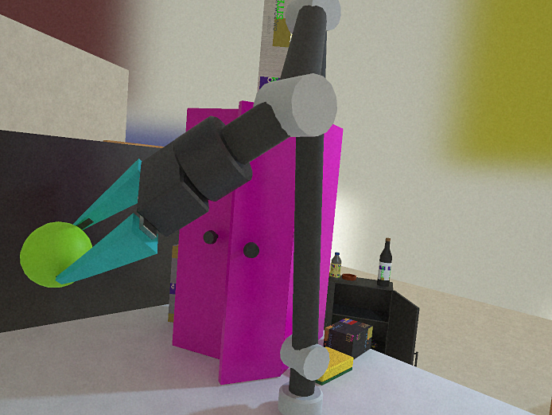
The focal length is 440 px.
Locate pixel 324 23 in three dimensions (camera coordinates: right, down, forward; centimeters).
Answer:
(6.4, -24.1, 57.7)

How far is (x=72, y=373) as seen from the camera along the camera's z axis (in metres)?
0.76

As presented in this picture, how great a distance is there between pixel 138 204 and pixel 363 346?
71.5cm

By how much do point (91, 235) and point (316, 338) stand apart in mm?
804

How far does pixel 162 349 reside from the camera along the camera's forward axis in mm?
898

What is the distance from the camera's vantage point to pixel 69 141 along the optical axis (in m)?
1.16

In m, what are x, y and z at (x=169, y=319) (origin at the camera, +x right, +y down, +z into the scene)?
(-0.259, 0.272, 1.057)

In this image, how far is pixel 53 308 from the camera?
1172 millimetres

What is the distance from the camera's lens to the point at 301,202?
651mm

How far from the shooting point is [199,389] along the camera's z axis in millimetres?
746

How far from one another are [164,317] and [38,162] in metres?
0.51

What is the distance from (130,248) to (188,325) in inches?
21.11

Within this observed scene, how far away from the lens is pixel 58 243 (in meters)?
0.44

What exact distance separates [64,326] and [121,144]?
531mm

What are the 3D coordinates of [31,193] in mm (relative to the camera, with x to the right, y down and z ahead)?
(-619, -34, 1104)

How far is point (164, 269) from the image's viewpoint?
1400 mm

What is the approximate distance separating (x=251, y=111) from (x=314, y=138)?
0.784 feet

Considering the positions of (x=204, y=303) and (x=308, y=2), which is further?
(x=204, y=303)

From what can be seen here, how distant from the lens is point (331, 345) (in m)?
0.94
